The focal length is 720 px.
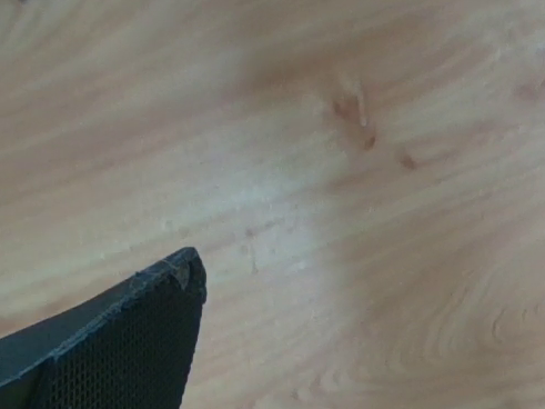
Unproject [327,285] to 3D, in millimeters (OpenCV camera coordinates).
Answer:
(27, 37, 335)

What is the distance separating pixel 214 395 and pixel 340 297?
0.247 ft

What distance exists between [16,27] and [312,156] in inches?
5.16

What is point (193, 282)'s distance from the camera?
0.146 meters

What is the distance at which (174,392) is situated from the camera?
0.135 metres

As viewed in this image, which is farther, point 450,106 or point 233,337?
point 233,337

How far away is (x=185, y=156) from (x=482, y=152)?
13.0 cm

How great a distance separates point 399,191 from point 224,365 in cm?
11.5

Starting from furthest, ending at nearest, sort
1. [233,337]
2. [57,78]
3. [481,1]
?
[233,337] > [57,78] > [481,1]

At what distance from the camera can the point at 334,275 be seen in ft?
1.095

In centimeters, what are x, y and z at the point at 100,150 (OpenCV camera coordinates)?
(-7.1, -2.3, 32.6)

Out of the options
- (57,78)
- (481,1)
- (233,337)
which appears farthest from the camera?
(233,337)

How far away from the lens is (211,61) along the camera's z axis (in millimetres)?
313

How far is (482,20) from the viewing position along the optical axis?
0.299 m

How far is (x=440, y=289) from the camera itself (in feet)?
1.090

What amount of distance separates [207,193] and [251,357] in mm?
80

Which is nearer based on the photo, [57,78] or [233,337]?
[57,78]

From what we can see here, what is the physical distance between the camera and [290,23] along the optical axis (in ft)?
1.004

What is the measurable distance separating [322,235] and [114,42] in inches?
4.72

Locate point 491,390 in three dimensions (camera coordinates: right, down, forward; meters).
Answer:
(0.107, 0.091, 0.344)

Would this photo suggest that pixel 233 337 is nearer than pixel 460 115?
No

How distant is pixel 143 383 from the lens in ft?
0.397

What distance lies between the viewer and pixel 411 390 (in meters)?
0.346
